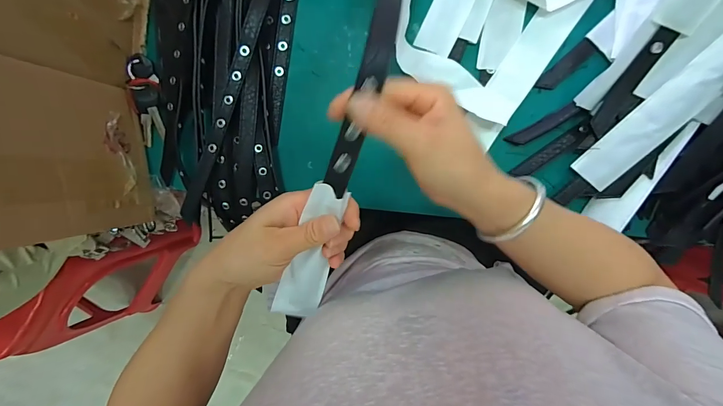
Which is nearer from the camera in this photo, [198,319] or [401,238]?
[198,319]

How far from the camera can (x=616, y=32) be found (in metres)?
0.39

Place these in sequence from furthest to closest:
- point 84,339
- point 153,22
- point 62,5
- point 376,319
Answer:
point 84,339 → point 153,22 → point 62,5 → point 376,319

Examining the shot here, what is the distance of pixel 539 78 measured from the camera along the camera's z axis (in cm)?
40.2

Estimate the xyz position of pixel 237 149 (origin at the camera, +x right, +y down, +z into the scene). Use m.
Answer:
(-0.151, -0.065, 0.422)

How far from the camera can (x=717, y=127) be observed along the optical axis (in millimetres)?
342

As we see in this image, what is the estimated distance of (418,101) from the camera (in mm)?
242

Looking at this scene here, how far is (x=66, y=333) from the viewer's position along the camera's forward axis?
2.734 ft

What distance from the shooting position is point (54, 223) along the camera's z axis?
0.33 m

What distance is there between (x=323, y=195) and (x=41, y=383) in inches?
61.43

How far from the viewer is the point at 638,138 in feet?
1.21

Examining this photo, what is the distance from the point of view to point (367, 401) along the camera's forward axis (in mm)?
228

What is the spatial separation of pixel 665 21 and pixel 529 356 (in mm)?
341

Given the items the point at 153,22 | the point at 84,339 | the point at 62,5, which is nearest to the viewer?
the point at 62,5

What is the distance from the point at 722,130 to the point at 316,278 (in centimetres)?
42.3

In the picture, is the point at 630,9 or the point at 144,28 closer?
the point at 630,9

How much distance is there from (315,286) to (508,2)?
1.246 ft

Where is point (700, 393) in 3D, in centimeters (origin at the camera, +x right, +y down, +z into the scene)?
(20.3, 11.5, 20.7)

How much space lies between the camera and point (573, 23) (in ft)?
1.29

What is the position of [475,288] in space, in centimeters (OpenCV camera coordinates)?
(10.0, 7.5, 30.5)

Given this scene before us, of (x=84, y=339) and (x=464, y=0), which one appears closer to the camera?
(x=464, y=0)

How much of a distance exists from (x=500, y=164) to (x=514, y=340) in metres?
0.23

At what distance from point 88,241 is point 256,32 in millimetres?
346
